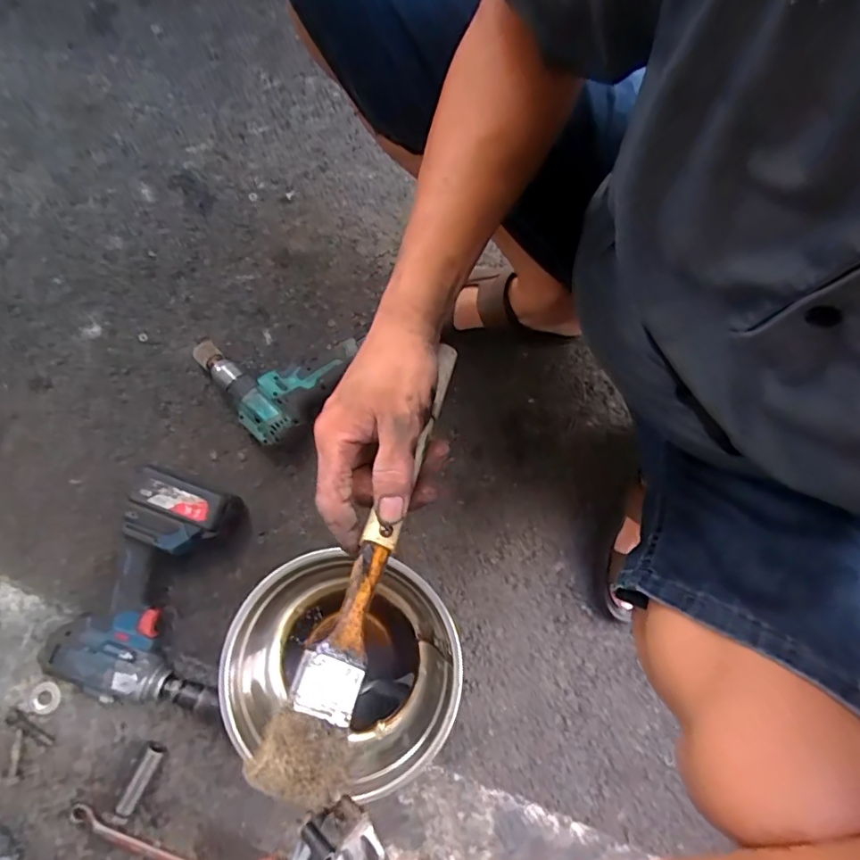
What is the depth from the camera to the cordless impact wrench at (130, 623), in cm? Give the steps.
Edge pixels: (161, 468), (124, 701)
Physical size across the line of sight ≈ 27.4 cm
Size in the image = √((161 − 124)² + (701 − 468)²) = 236 px
Focal length ≈ 530 px
Depth = focal length × physical size ÷ size in the image = 530 × 27.4 ÷ 236 = 61.5 cm
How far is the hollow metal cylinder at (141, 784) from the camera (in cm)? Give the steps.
Edge pixels: (159, 743), (120, 819)
Physical size across the line of sight ≈ 9.6 cm
Size in the image = √((159 − 120)² + (819 − 743)²) = 85 px
Depth = focal length × physical size ÷ size in the image = 530 × 9.6 ÷ 85 = 59.9 cm
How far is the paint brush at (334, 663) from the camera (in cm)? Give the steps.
Edge pixels: (457, 353), (255, 787)
Physical size across the line of sight ≈ 29.1 cm
Size in the image = √((457 − 255)² + (787 − 353)²) = 479 px
Depth = focal length × physical size ÷ size in the image = 530 × 29.1 ÷ 479 = 32.2 cm
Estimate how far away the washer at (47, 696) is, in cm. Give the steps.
Edge pixels: (45, 681), (45, 716)
Physical size across the line of sight ≈ 4.0 cm
Size in the image = 716 − 681 = 35 px
Depth = focal length × physical size ÷ size in the image = 530 × 4.0 ÷ 35 = 60.6 cm
